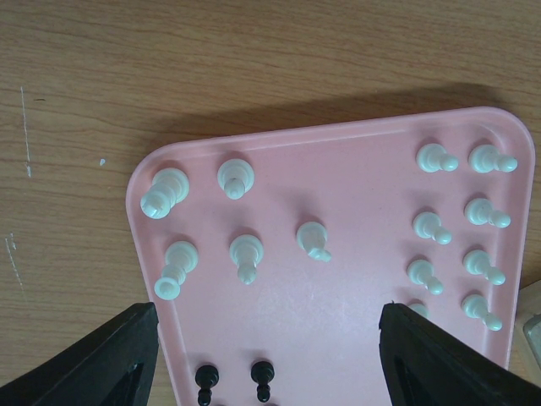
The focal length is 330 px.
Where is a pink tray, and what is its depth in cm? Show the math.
Pixel: (307, 316)
Edges: (147, 289), (522, 245)
Apparent size = √((522 - 147)² + (289 - 245)²) = 378 px
Physical size ≈ 21.9 cm
Distance = focal length × physical size / apparent size = 330 × 21.9 / 378 = 19.1 cm
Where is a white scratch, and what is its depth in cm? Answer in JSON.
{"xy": [27, 164], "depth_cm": 17.8}
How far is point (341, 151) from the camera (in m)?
0.181
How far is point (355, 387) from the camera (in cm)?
23.2
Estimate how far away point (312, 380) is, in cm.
22.8
